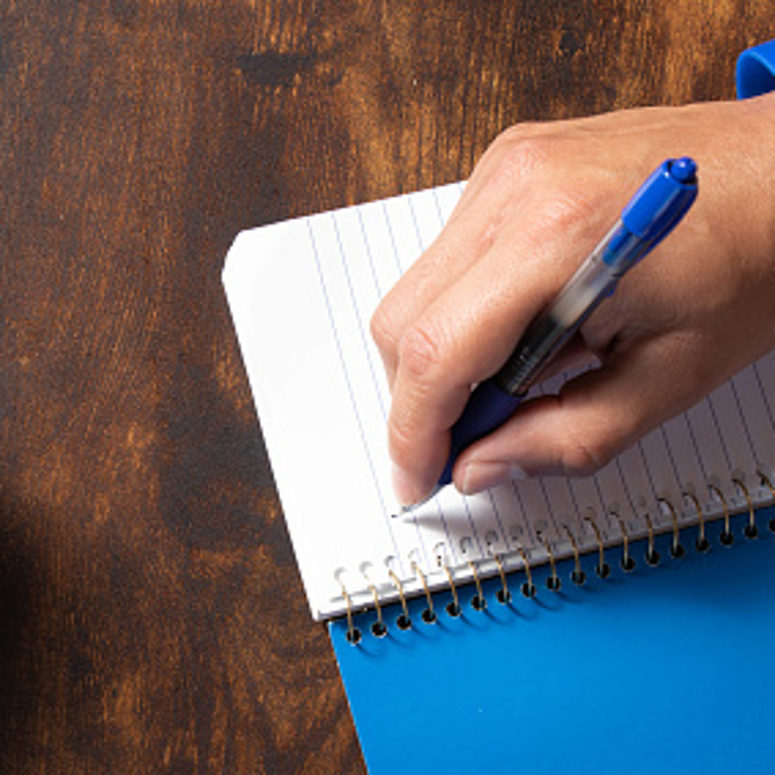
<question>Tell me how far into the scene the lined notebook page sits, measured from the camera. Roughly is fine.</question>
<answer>approximately 55 centimetres</answer>
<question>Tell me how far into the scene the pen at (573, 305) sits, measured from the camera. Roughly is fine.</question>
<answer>approximately 47 centimetres</answer>
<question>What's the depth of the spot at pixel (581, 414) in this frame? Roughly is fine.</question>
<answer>approximately 50 centimetres</answer>
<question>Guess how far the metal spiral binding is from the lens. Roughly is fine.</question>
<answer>approximately 55 centimetres</answer>
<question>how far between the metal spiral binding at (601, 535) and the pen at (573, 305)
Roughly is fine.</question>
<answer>approximately 10 centimetres</answer>
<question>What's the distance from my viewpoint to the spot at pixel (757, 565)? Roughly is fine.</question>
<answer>approximately 55 centimetres</answer>
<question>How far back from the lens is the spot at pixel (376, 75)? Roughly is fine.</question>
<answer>approximately 55 centimetres</answer>
